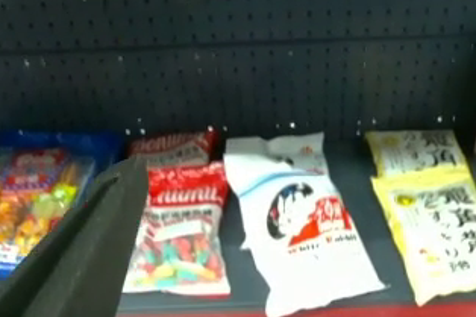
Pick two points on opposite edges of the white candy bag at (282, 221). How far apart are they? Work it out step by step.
Physical size ≈ 11.2 cm
Opposite edges: (245, 235), (341, 201)
Size in the image = sqrt((341 - 245)^2 + (235 - 201)^2) = 102 px
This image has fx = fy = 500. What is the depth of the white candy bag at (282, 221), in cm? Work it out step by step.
Depth = focal length * physical size / size in the image = 500 * 11.2 / 102 = 54.9 cm
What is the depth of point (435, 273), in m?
0.53
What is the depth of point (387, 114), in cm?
68.3
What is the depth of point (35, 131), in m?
0.67
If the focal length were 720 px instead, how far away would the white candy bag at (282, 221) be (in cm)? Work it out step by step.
Depth = focal length * physical size / size in the image = 720 * 11.2 / 102 = 79.1 cm
